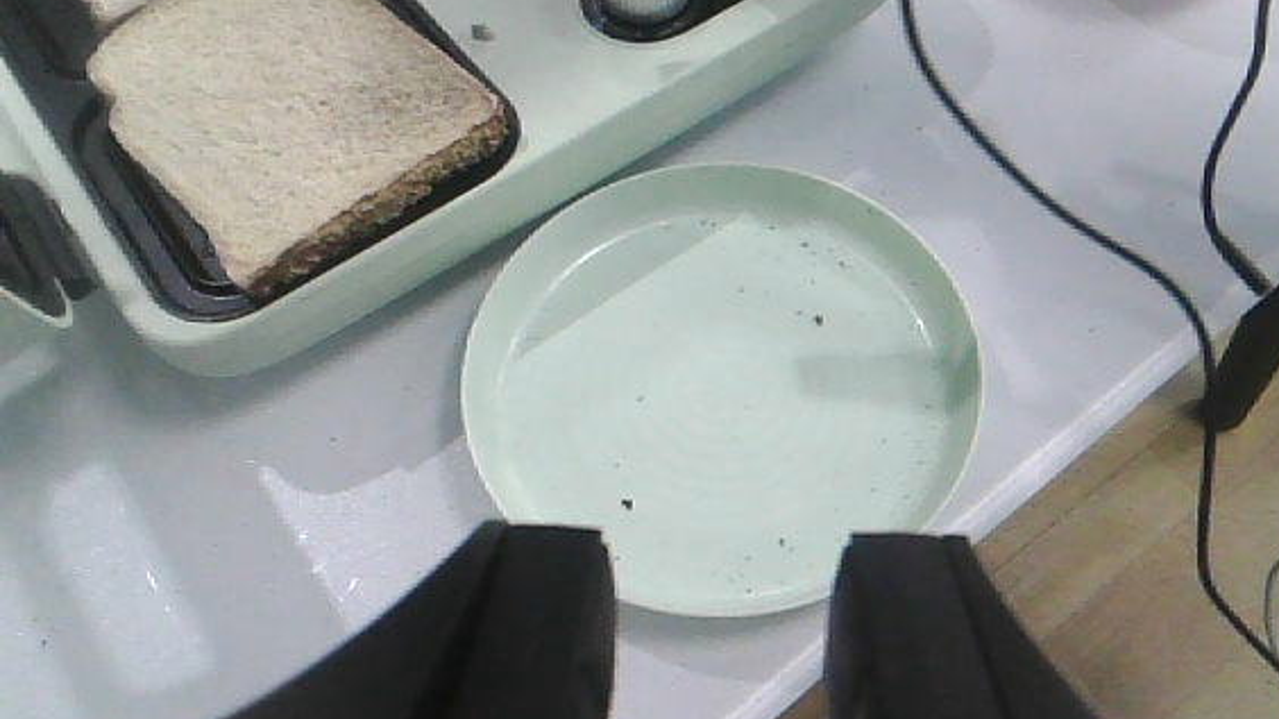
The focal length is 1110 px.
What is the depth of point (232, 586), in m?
0.382
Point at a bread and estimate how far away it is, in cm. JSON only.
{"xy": [268, 91], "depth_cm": 39.4}
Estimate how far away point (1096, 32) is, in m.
0.508
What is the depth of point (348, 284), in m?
0.376
